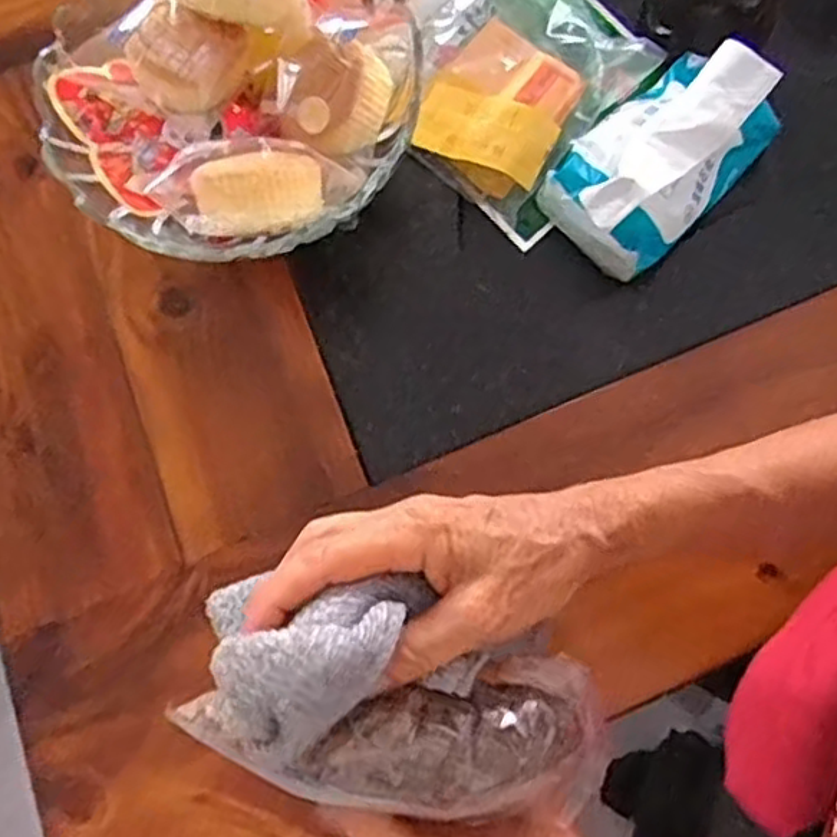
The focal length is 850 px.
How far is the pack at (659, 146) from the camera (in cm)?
56.6
